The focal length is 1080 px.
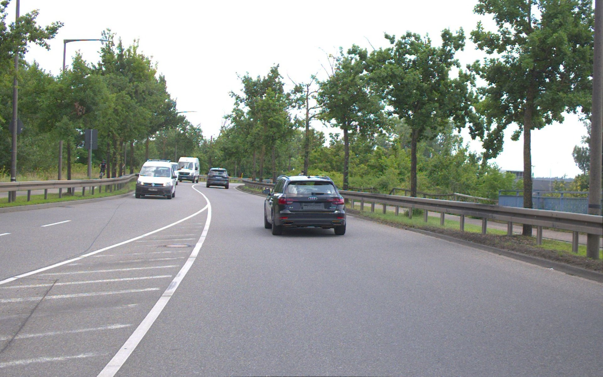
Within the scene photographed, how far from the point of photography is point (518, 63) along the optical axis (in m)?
22.9

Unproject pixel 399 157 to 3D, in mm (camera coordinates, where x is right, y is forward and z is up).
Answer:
(6205, 66679, 1698)

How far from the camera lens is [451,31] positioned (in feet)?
113

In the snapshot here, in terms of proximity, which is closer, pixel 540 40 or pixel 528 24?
pixel 540 40

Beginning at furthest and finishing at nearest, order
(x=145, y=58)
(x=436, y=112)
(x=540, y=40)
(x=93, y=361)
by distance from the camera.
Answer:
(x=145, y=58)
(x=436, y=112)
(x=540, y=40)
(x=93, y=361)

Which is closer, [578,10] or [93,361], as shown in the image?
[93,361]

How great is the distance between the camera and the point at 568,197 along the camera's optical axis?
107ft

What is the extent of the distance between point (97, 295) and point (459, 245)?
11.6 metres

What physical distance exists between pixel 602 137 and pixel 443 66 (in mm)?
18015

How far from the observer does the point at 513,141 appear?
24891 mm

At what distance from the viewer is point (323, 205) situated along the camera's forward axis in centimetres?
2457

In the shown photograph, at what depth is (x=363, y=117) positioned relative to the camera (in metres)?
46.7

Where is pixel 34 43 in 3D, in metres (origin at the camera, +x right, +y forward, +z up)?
(-8.38, 33.97, 4.44)

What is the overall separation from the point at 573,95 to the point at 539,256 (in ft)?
12.5

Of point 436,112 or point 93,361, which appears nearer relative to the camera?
point 93,361

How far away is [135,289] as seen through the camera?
1414 centimetres

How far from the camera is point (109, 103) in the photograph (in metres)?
47.3

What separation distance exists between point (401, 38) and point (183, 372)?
91.0 ft

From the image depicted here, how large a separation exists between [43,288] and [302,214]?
36.3ft

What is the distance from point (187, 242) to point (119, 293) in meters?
9.87

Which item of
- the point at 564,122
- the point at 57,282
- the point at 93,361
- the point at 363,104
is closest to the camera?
the point at 93,361

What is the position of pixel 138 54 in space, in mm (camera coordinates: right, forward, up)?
(-10403, 69382, 8340)

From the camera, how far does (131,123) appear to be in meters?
71.4
